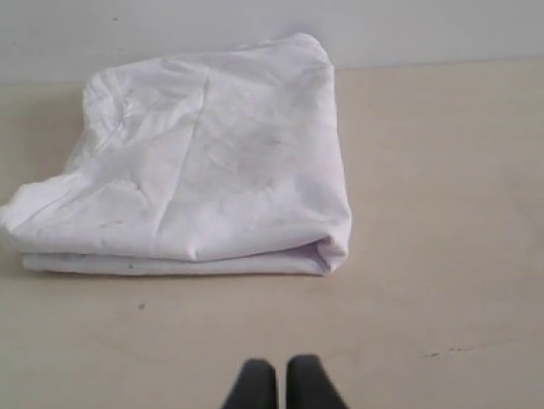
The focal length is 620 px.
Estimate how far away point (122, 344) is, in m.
0.369
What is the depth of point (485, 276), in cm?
38.6
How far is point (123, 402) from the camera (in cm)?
33.6
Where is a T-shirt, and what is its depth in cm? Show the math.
Location: (188, 165)
Edge pixels: (16, 190), (340, 151)
Size in the image = √((340 − 16)² + (190 − 151)²) = 326 px
Real size ≈ 23.0 cm
Distance from the camera = focal length × real size ÷ size in the image = 620 × 23.0 ÷ 326 = 43.7 cm
